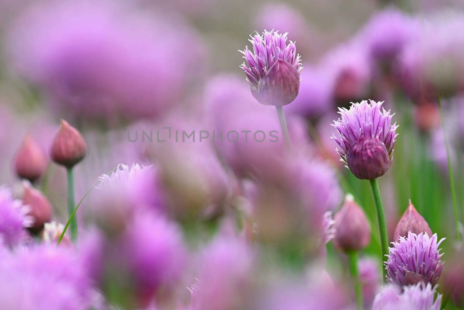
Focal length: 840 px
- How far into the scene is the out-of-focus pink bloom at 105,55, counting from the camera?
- Estimated at 16.3 cm.
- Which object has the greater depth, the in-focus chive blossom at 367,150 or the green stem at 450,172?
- That would be the green stem.
